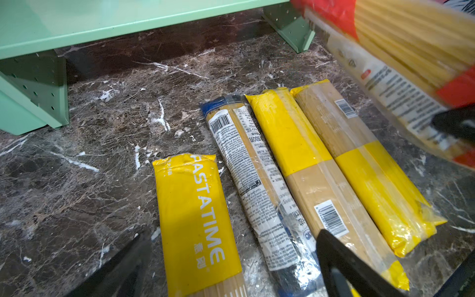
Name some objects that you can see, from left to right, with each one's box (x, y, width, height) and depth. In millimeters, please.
yellow pasta package: [153, 153, 94, 144], 177 mm
yellow pasta package: [246, 88, 163, 202], 218 mm
yellow pasta package: [291, 80, 156, 177], 214 mm

